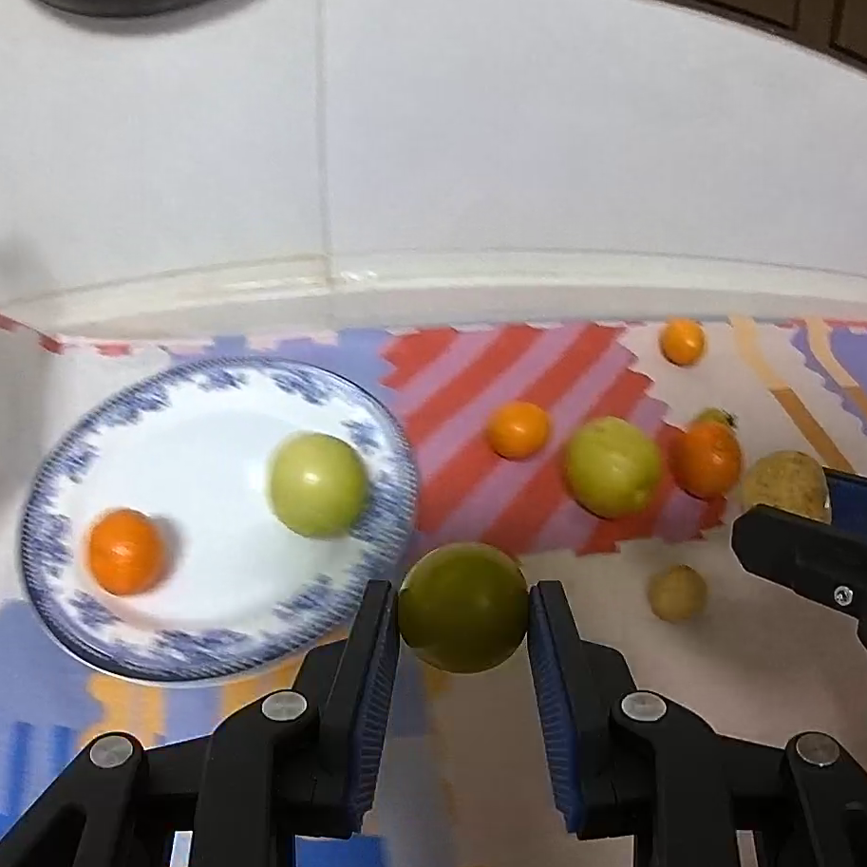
[request] What camera-frame translation would place the green fruit @ 462,608 exactly where the plate @ 366,427 is (left/right, up/down, forward/back)? (in inches)
[reply] left: 2.1 inches, up: 1.7 inches, forward: 8.4 inches
[request] Is the green fruit @ 462,608 narrow enough for gripper fingers that max out at 0.5 inches? Return a boolean.
[reply] false
